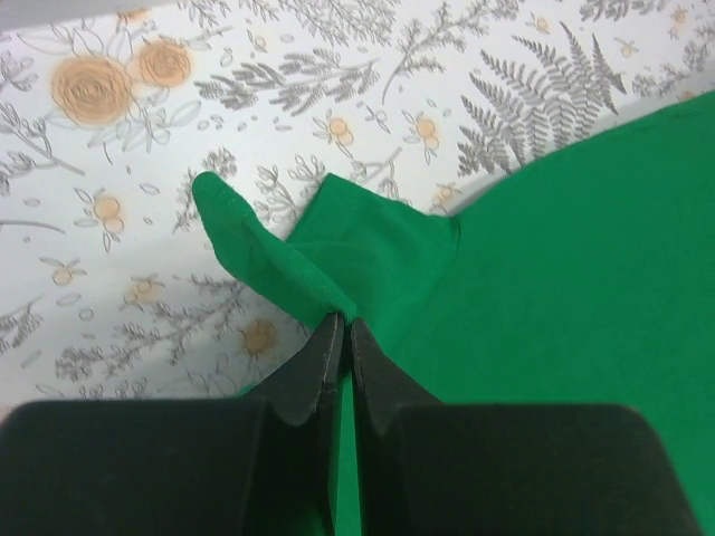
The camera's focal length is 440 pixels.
* **nearer of pixel (x=400, y=252) and pixel (x=703, y=317):** pixel (x=400, y=252)
* **nearer of pixel (x=613, y=268) and pixel (x=382, y=233):** pixel (x=382, y=233)
* **nearer of pixel (x=150, y=278) and pixel (x=625, y=396):** pixel (x=150, y=278)
* **pixel (x=178, y=248) camera depth (metres):** 0.240
* **distance from pixel (x=625, y=396) to pixel (x=178, y=248) (metres):** 0.310
* **distance from pixel (x=150, y=278) to pixel (x=613, y=268) (metres):** 0.303
